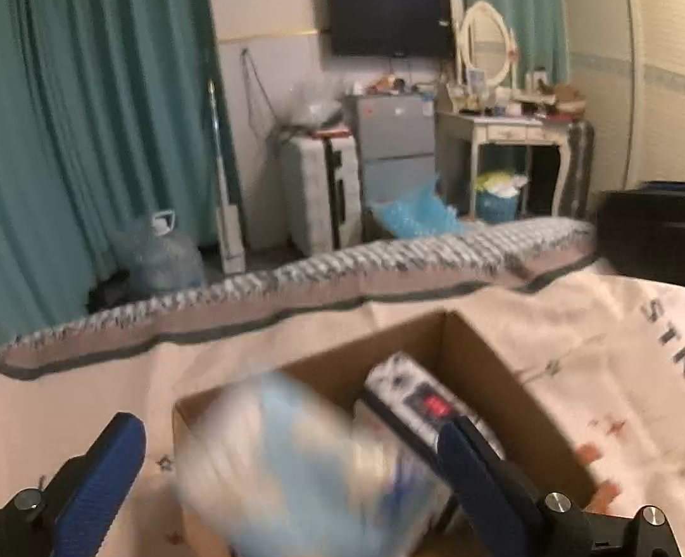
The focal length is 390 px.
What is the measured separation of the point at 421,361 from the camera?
0.30 metres

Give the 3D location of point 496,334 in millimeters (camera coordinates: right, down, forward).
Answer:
(174, 60, 413)

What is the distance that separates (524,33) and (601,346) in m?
2.39

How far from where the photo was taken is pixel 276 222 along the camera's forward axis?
82.29 inches

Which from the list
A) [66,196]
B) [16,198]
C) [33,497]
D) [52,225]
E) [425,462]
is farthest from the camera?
[66,196]

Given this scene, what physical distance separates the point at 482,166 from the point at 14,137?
230.2 cm

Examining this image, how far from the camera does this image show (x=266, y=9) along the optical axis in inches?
61.98

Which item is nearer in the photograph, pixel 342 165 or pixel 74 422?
pixel 74 422

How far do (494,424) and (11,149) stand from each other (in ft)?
5.61

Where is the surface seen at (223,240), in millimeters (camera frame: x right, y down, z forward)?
(-603, -201, 1931)

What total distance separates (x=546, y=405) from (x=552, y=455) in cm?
15.5

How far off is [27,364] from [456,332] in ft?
1.61

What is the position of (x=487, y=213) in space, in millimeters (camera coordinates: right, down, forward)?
(777, -349, 1962)

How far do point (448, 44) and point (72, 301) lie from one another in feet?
7.67

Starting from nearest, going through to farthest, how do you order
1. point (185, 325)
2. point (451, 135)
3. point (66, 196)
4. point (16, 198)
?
point (185, 325) < point (16, 198) < point (66, 196) < point (451, 135)

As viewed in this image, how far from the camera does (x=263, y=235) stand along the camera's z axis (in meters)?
2.10

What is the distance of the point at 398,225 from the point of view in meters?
1.52

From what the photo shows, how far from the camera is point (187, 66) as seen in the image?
162.4 cm

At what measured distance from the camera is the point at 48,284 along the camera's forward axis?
1245 mm

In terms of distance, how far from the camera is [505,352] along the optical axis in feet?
1.28

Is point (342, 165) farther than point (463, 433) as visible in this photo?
Yes

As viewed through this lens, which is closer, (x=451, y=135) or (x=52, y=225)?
(x=52, y=225)

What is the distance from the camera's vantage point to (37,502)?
5.3 centimetres
